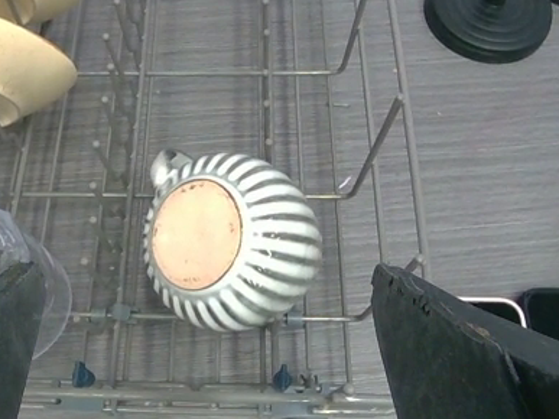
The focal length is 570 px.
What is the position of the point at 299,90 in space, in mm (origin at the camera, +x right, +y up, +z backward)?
(16, 102, -488)

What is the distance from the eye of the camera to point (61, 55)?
0.32 meters

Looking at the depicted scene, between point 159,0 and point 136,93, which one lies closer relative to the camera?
point 136,93

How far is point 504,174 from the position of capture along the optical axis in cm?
47.7

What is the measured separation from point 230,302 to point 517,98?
0.35 meters

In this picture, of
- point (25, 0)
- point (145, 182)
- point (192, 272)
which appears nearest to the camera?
point (192, 272)

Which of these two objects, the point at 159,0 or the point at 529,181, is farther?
the point at 159,0

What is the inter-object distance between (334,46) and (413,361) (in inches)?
17.03

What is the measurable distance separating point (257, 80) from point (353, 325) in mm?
224

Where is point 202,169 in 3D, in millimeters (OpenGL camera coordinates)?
(-42, 22, -306)

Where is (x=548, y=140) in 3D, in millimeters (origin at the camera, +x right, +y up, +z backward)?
(222, 57, -494)

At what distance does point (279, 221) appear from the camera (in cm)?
29.1

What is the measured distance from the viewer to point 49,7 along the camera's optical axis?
1.266ft

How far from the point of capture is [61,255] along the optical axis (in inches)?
16.28

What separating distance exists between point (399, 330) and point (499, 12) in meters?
0.47

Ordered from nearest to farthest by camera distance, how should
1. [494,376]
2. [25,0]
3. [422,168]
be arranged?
[494,376]
[25,0]
[422,168]

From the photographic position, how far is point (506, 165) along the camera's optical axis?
481 mm

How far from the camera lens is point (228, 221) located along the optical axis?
287 mm

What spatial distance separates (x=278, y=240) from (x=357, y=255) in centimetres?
15.9

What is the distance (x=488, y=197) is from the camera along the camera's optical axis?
467 mm

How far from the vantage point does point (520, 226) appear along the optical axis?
1.507ft

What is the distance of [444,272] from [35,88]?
0.31 meters

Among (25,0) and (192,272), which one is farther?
(25,0)
